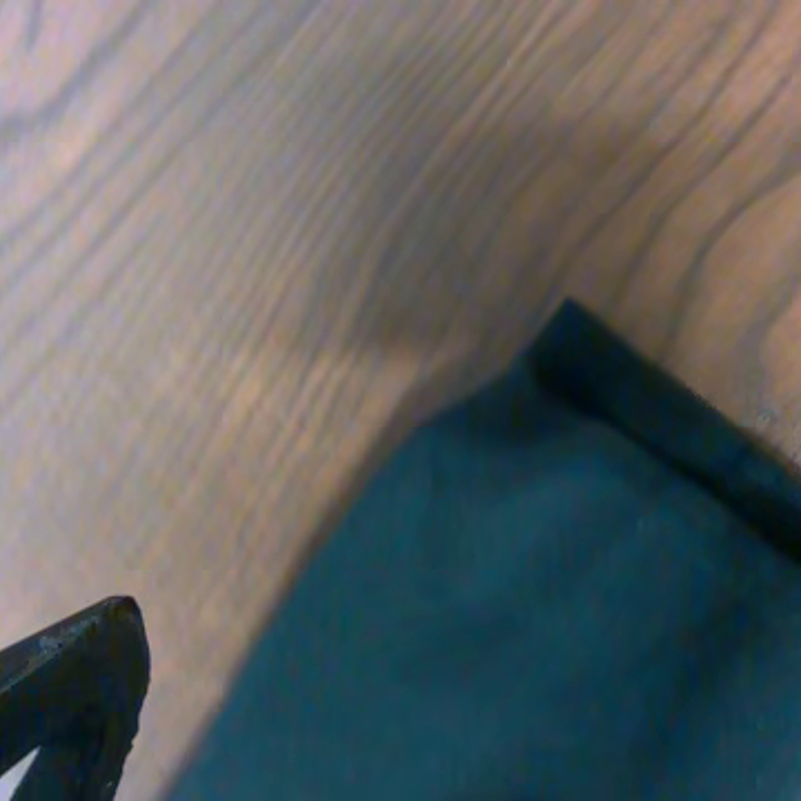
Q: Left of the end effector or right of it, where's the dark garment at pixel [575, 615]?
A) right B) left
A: A
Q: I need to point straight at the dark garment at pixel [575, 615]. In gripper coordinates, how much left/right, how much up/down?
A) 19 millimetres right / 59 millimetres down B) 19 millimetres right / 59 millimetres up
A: A
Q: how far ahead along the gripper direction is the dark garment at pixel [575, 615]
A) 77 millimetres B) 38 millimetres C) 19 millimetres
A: A
